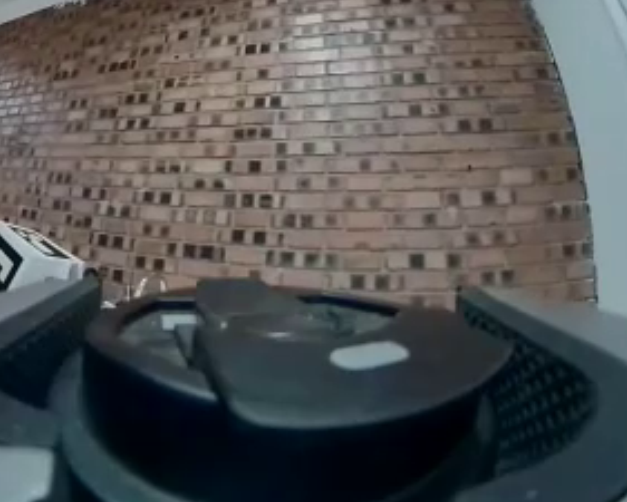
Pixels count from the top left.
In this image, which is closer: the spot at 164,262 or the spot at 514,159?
The spot at 514,159.
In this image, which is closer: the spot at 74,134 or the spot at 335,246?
The spot at 335,246.
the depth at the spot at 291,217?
43.0in.
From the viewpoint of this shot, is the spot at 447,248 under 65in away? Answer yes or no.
Yes.
